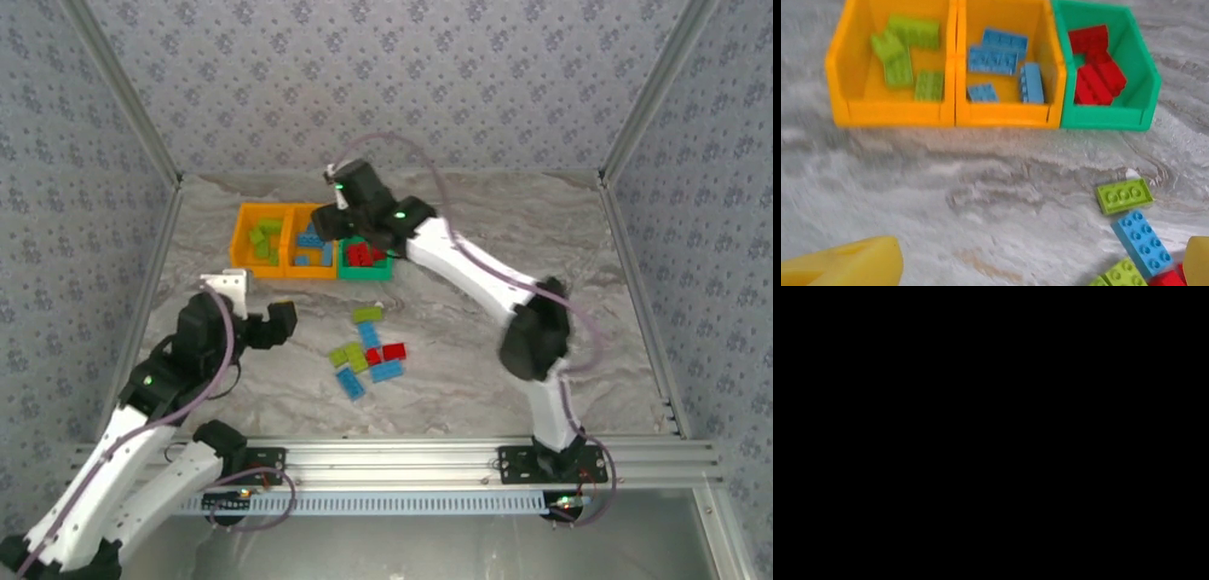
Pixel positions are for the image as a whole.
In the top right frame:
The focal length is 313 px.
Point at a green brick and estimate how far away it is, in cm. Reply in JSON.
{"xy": [1123, 195], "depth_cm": 36.7}
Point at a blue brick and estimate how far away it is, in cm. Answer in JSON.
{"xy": [1145, 242], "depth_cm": 33.0}
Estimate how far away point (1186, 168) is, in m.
0.417
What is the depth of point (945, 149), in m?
0.359
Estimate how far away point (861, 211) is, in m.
0.306
